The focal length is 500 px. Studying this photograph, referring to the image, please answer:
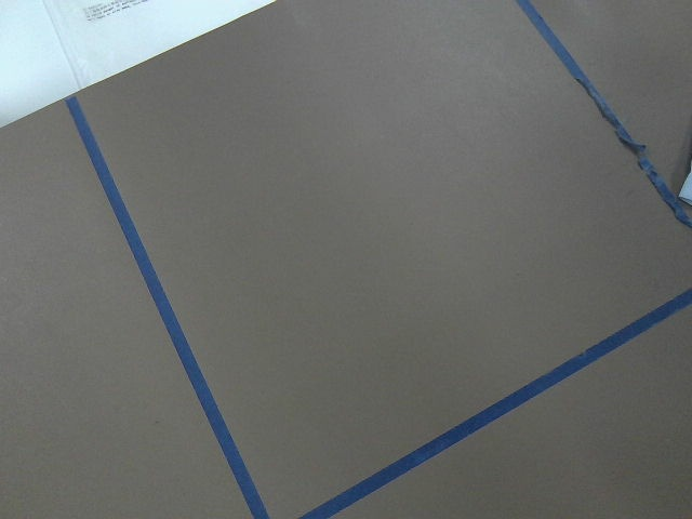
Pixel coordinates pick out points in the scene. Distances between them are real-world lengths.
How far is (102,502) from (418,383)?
24.6 centimetres

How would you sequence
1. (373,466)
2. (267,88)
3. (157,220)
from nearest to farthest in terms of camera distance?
(373,466), (157,220), (267,88)

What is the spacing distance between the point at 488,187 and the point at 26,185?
386mm

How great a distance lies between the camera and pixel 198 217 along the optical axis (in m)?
0.413

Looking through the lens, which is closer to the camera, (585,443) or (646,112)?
(585,443)

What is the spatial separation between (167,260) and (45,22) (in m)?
0.385

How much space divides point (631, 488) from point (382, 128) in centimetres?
33.7

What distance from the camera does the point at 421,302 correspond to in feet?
1.297

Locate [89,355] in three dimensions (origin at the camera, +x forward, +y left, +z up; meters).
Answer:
(0.387, 0.198, -0.071)

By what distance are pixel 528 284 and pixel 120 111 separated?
14.69 inches

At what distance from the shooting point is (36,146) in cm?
42.9

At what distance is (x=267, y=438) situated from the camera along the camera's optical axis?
372 mm

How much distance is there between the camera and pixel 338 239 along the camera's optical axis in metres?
0.408

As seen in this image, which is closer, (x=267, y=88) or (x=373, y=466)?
(x=373, y=466)

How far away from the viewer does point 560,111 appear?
43.3 centimetres

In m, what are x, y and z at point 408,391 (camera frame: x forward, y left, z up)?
(0.379, -0.046, -0.098)

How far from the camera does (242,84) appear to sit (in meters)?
0.442

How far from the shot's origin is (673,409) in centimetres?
37.5

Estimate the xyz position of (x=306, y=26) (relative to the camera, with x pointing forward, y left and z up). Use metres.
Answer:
(0.456, 0.036, 0.214)

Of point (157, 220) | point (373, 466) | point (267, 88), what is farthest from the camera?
point (267, 88)

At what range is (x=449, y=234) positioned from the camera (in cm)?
40.8

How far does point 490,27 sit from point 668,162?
0.193 metres

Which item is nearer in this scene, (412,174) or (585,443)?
(585,443)
